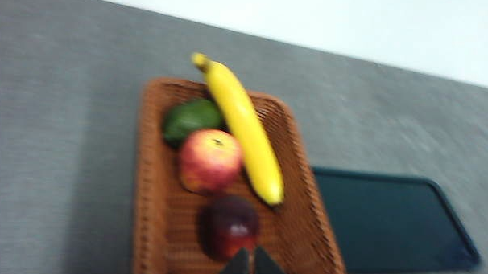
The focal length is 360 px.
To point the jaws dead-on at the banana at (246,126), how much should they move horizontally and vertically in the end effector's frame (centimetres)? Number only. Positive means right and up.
[-0.7, -3.2]

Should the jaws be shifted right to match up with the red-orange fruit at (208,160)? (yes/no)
No.

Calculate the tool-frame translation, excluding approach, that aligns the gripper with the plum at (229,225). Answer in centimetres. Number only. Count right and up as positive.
[-2.1, -9.7]

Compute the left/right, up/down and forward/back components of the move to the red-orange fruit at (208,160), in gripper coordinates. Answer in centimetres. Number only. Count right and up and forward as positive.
[-4.5, -5.1, 25.2]

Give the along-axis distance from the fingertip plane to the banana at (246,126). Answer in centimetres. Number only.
32.4

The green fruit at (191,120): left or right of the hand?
left

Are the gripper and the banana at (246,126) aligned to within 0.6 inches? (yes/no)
No.

